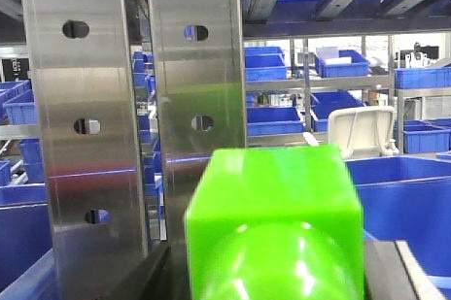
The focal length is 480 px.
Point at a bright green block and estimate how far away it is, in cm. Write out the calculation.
Pixel: (275, 215)
Endpoints: (190, 268), (363, 268)
Size in the image = 363 - 190 = 173 px
Real size ≈ 3.2 cm
Depth = focal length × real size / size in the image = 480 × 3.2 / 173 = 8.9 cm
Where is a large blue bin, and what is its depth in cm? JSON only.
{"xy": [394, 169], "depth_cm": 110.0}
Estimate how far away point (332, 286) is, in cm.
7.7
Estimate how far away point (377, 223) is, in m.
0.659
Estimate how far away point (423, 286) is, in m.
0.087
